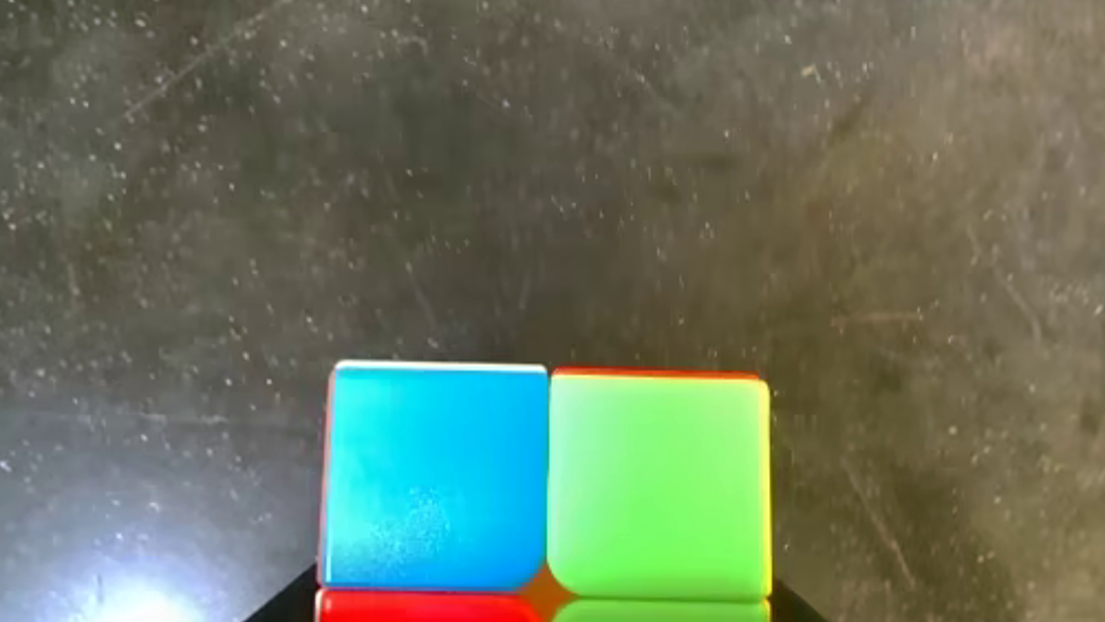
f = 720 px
Operator: Would the block at column 437, row 426 go between two walls 1.1 centimeters apart?
Robot: No
